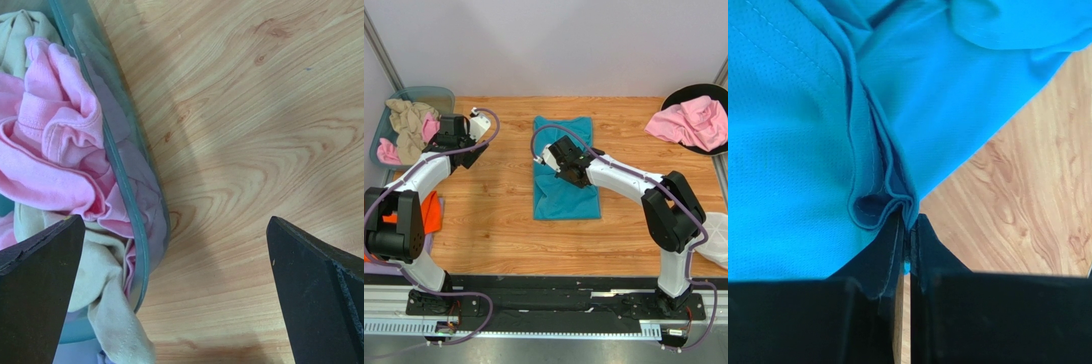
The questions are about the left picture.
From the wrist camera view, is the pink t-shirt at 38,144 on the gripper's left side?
yes
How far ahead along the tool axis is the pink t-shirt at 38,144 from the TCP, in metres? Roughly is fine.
0.07
